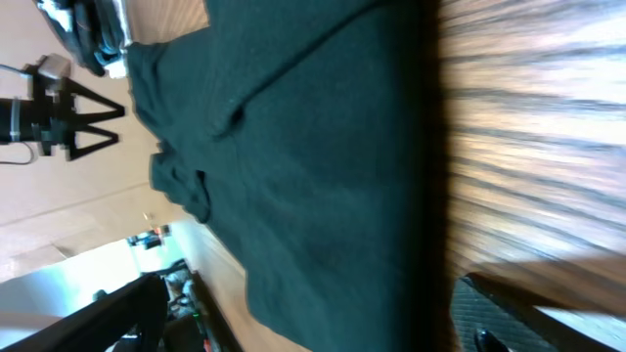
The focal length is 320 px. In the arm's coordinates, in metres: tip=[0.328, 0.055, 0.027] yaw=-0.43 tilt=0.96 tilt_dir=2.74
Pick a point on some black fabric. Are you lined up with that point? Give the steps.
Black fabric: pixel (291, 71)
Spot straight below the gripper: (361, 264)
Gap right in the image: about -0.036 m
Gap up in the image: about 0.057 m
Image right, in the arm's axes = (cos(yaw), sin(yaw)) = (cos(-0.43), sin(-0.43)) = (0.909, -0.417)
Image up, in the arm's axes = (-sin(yaw), cos(yaw)) = (0.417, 0.909)
Move = gap right * image right + gap up * image up = -0.036 * (0.909, -0.417) + 0.057 * (0.417, 0.909) = (-0.009, 0.067) m
New position = tip + move = (0.328, 0.055) + (-0.009, 0.067) = (0.319, 0.122) m
Length of the move = sqrt((-0.009)^2 + 0.067^2) = 0.068 m
Lined up (within 0.02 m)? 0.068 >= 0.02, so no
